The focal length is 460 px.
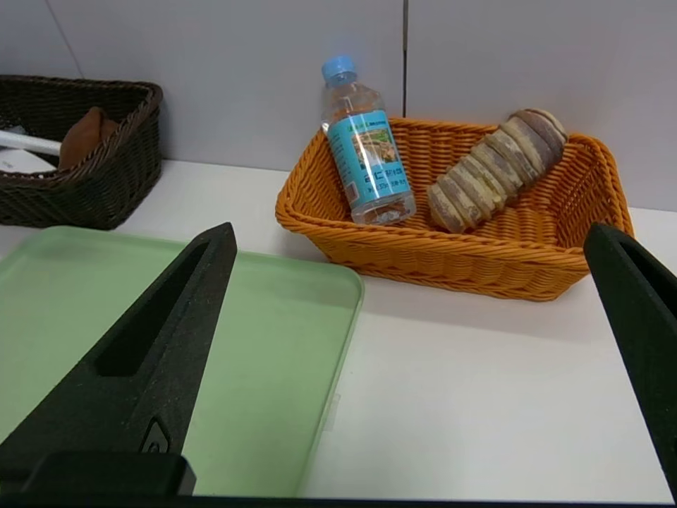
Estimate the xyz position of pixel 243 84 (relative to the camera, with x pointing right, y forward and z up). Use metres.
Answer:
(-0.107, 0.531, 0.192)

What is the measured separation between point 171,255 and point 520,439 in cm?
37.9

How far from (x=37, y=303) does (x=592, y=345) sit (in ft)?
1.681

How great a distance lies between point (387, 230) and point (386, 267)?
74 mm

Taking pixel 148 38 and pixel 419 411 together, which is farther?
pixel 148 38

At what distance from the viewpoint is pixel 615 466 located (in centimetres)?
30.0

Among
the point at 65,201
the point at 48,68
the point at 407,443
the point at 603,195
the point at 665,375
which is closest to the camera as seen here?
the point at 665,375

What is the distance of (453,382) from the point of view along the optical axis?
36.1 cm

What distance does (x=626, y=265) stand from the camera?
10.2 cm

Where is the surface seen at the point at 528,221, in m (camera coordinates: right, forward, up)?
(0.200, 0.468, 0.034)

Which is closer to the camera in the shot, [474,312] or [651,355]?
[651,355]

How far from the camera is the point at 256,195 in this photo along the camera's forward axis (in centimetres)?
57.2

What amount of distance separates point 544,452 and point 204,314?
29.9 cm

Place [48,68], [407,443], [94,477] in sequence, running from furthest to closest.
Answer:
[48,68] → [407,443] → [94,477]

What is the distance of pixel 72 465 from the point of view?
2.49 inches

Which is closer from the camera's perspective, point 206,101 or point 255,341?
point 255,341

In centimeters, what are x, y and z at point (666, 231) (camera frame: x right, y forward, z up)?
(35.3, 46.8, 2.4)

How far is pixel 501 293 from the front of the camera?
16.16 inches

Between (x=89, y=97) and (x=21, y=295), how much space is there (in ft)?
0.853

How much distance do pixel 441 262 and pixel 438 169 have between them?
15.4 centimetres

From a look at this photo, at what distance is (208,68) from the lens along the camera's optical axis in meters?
0.530

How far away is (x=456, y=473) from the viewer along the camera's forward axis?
12.11 inches

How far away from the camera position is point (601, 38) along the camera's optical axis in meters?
0.398
